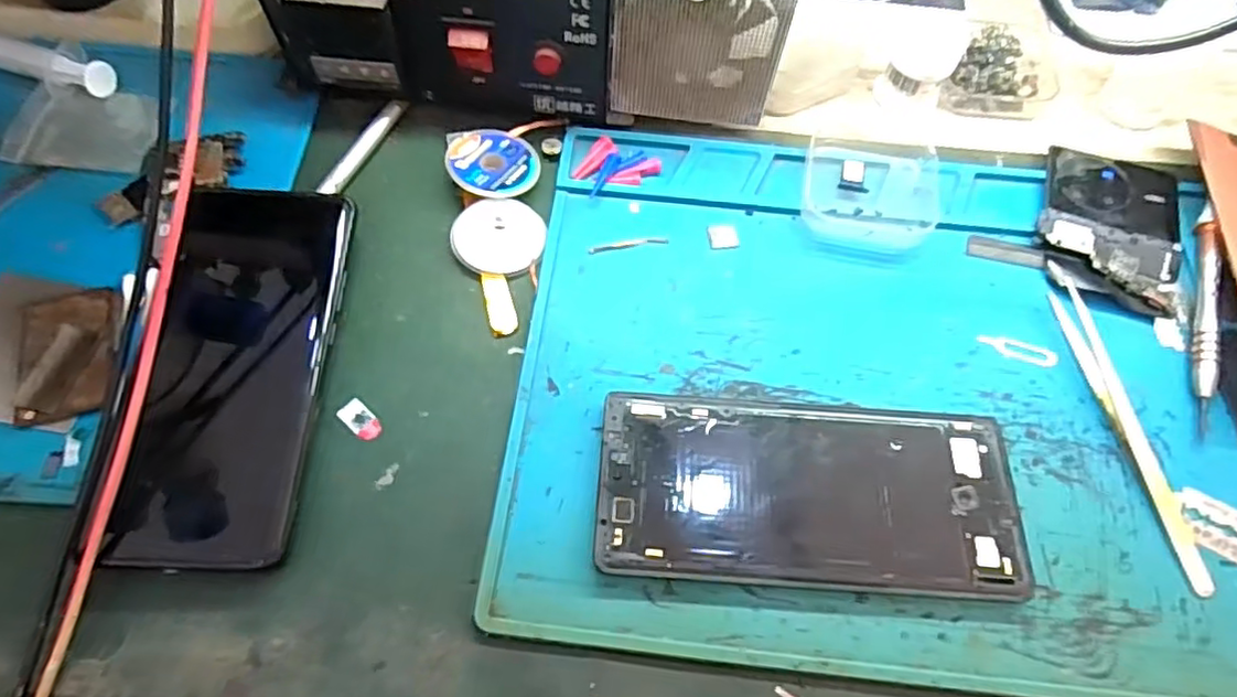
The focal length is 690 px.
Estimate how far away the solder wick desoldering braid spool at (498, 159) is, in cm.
34.3
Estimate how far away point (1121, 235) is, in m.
0.34
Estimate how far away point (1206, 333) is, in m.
0.31
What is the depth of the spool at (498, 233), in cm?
32.8
